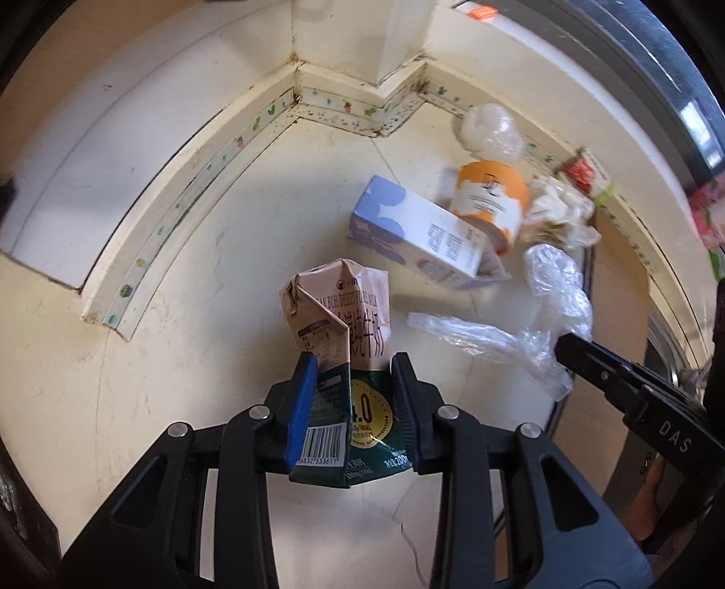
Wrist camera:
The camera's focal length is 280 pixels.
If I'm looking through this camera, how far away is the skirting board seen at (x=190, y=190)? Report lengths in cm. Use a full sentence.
From the lens, the skirting board seen at (x=190, y=190) is about 18.4 cm away.
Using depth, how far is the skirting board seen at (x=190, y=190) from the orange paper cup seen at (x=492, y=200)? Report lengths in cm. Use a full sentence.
The segment joining the skirting board seen at (x=190, y=190) and the orange paper cup seen at (x=492, y=200) has a length of 22.3 cm.
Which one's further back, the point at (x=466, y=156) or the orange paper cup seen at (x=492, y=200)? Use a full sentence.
Of the point at (x=466, y=156) and the orange paper cup seen at (x=492, y=200), the camera is farther from the point at (x=466, y=156).
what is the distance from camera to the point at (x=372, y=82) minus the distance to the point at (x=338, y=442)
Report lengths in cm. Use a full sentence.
How much farther the point at (x=372, y=82) is than the point at (x=338, y=442) from the camera: 12.2 cm.
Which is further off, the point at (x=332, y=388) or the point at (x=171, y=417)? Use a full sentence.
Ranking the point at (x=332, y=388) and the point at (x=171, y=417) by depth, the farther comes out as the point at (x=171, y=417).
